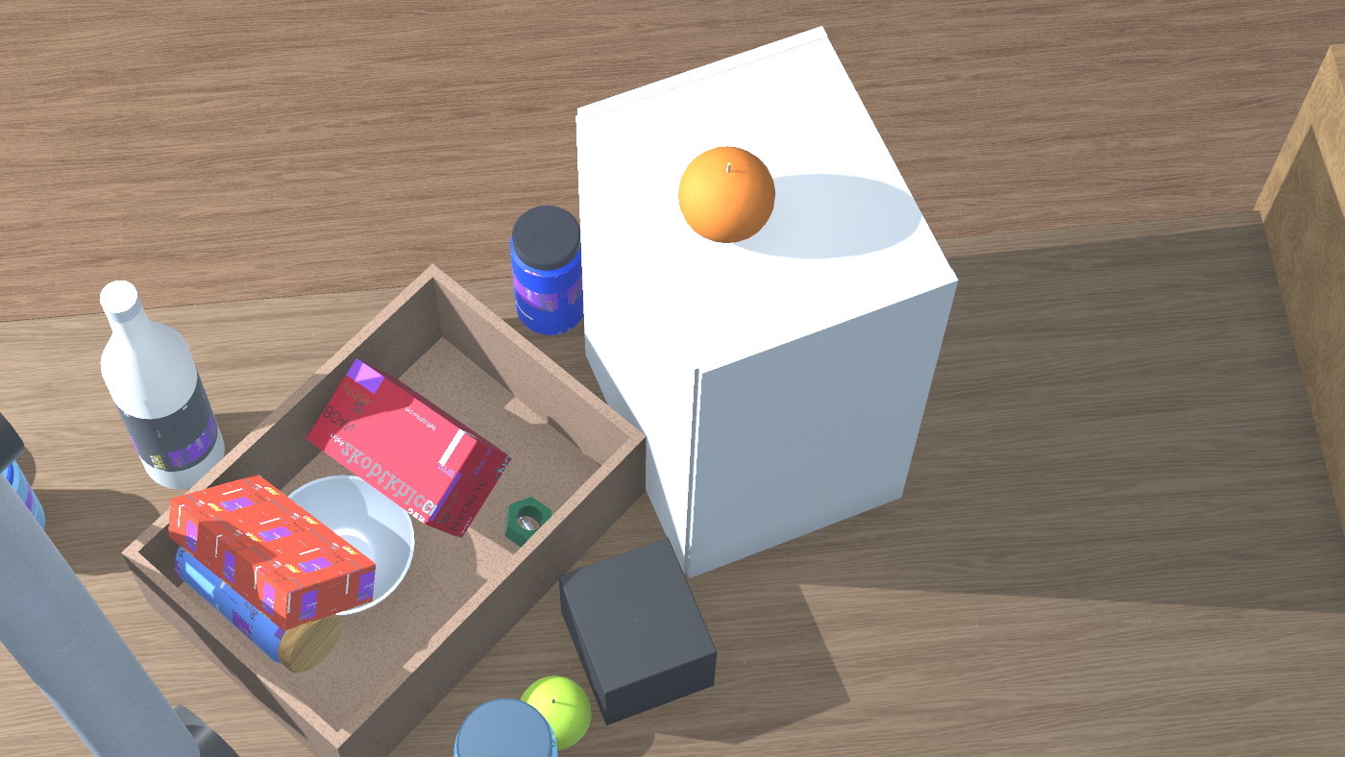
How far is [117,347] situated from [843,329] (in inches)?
24.27

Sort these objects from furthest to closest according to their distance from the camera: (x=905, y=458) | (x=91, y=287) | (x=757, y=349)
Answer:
(x=91, y=287), (x=905, y=458), (x=757, y=349)

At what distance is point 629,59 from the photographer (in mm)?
3330

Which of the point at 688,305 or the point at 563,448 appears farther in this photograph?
the point at 563,448

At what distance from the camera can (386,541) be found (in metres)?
2.076

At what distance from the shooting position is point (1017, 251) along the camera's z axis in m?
2.237

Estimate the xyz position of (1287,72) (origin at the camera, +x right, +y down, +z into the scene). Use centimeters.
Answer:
(89.6, -44.5, 333.8)

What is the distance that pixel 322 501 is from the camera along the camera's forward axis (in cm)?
207.7

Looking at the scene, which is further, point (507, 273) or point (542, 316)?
point (507, 273)

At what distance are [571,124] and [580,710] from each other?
4.799 ft

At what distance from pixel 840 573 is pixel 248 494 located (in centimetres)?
53.5

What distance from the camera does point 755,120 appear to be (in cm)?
181.1

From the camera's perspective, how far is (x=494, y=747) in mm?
1852

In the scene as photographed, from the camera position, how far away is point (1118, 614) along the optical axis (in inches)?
81.49

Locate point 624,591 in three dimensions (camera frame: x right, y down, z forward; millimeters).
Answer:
(-41, 184, 1978)

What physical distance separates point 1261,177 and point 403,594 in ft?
5.507

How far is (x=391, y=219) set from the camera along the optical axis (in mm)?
3204

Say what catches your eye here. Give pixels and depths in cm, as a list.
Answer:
- nut [523, 510]: 207.9 cm
- box [637, 630]: 196.2 cm
